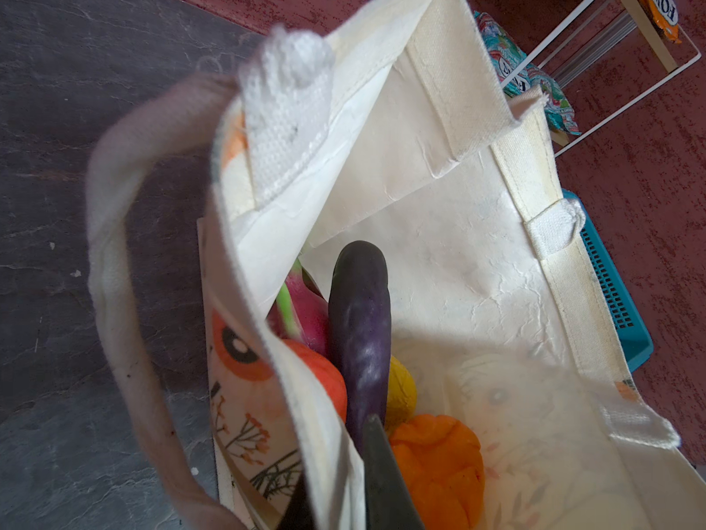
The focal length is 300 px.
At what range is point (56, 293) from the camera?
0.781ft

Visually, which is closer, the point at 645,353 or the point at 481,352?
the point at 481,352

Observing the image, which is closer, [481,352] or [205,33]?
[481,352]

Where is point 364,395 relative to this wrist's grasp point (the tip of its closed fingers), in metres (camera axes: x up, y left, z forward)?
(-0.034, -0.009, 0.113)

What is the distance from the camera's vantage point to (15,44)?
288 millimetres

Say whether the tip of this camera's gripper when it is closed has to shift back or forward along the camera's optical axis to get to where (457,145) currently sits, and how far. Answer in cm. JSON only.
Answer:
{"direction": "forward", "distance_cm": 6.1}

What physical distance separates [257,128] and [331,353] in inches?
7.24

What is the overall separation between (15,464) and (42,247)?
0.150 m

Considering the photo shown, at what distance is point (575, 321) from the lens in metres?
0.229

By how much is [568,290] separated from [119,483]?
36.3cm

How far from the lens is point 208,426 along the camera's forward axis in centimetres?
25.9

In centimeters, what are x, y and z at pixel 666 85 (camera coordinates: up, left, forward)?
(34.5, -64.6, 61.4)

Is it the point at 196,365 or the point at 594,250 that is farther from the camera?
the point at 594,250

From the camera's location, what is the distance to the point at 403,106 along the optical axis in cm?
15.4

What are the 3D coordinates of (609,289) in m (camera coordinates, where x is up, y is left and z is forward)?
(-0.050, -0.571, 0.665)

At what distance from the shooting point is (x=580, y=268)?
223 millimetres

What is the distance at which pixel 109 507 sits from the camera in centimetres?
21.2

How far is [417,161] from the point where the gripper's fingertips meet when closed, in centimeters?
14.1

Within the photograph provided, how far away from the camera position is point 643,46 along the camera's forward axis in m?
0.643

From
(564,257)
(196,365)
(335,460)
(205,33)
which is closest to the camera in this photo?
(335,460)

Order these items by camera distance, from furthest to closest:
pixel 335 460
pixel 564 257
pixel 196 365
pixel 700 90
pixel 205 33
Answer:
pixel 700 90
pixel 205 33
pixel 196 365
pixel 564 257
pixel 335 460

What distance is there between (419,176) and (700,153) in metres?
0.756

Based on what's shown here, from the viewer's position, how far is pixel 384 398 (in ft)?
0.711

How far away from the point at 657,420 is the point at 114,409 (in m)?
0.376

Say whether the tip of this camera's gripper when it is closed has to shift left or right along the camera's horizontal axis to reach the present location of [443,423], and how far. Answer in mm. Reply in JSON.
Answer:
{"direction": "right", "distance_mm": 69}

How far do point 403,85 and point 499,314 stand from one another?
19.8 cm

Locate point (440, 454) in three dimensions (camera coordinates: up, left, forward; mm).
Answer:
(-121, -60, 204)
